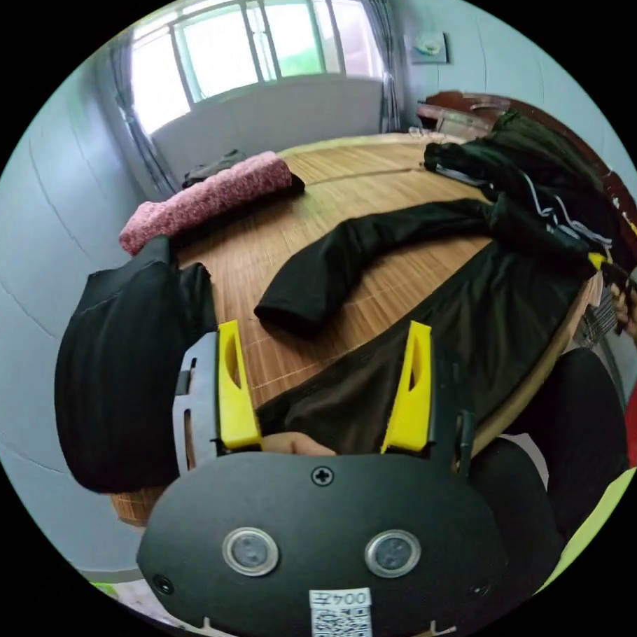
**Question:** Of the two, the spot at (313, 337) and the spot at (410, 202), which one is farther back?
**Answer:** the spot at (410, 202)

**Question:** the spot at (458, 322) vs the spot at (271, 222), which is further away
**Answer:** the spot at (271, 222)

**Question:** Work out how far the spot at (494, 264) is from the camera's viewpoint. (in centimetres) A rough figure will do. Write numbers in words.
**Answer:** twenty-nine centimetres

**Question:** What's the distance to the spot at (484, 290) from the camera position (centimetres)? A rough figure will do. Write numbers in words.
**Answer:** twenty-seven centimetres

